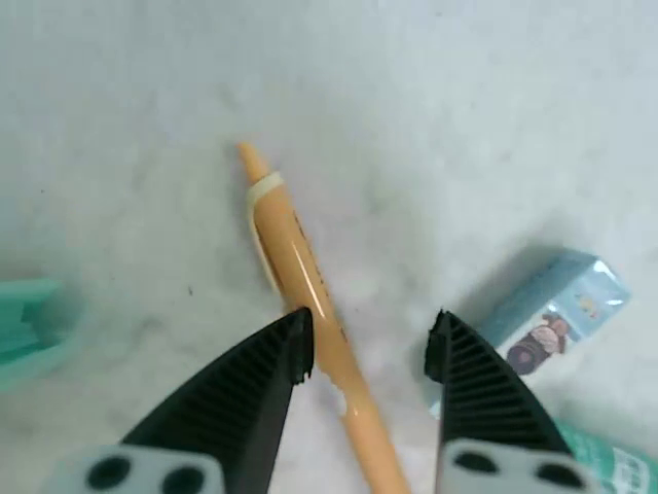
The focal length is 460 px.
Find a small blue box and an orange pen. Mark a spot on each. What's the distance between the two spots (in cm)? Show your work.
Small blue box: pixel (565, 303), depth ≈ 11.9 cm
Orange pen: pixel (286, 256), depth ≈ 13.1 cm
Offset across the image ≈ 7.4 cm
Depth offset = 13.1 − 11.9 = 1.2 cm
Straight-line distance = √(offset across the image² + depth offset²) = √(7.4² + 1.2²) = 7.5 cm
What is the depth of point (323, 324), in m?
0.135
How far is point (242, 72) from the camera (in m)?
0.135
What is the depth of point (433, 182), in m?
0.141
